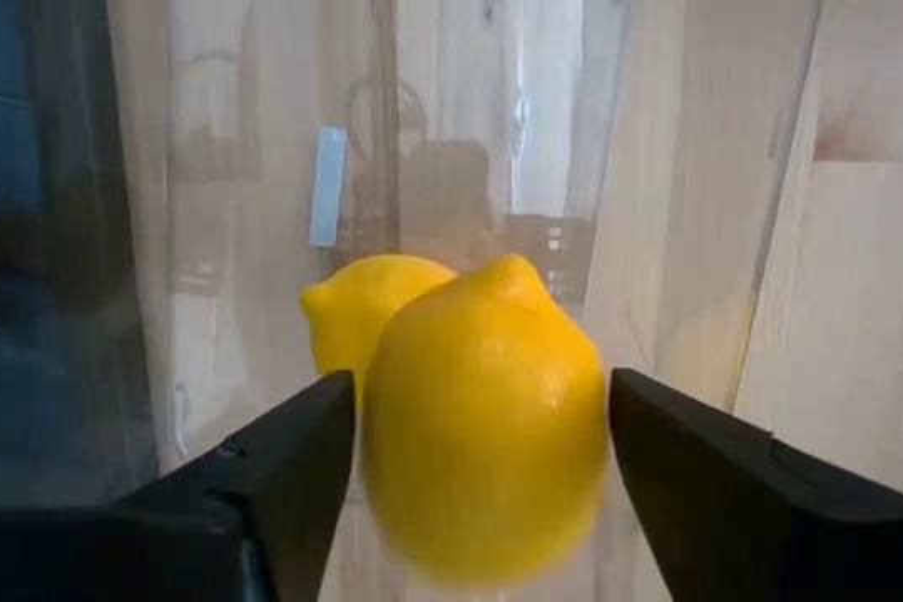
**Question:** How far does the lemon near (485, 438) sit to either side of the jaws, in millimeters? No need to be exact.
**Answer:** left 3

